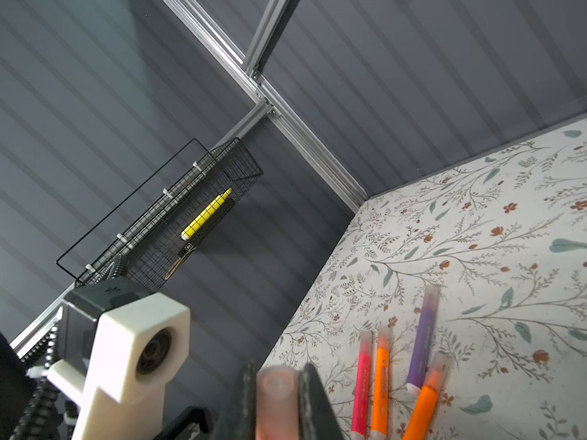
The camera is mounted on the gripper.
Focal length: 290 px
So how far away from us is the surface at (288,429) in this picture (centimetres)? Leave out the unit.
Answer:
7
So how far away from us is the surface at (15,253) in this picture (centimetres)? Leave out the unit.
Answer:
49
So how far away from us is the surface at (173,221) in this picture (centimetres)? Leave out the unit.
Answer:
62
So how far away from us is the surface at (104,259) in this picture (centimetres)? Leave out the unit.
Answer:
54
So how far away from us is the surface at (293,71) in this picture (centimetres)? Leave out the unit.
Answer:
68
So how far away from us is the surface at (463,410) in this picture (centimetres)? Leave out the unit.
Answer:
27
